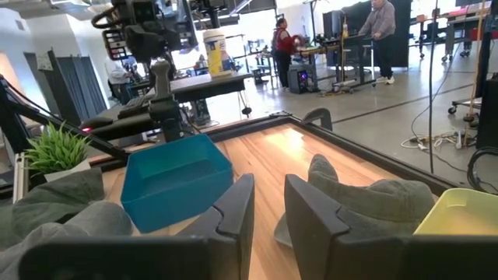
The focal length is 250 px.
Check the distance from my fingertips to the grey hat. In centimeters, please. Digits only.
28.4
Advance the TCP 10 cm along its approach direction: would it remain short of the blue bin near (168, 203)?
yes
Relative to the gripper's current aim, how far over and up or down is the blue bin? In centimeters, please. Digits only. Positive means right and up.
[-13.7, -17.7]
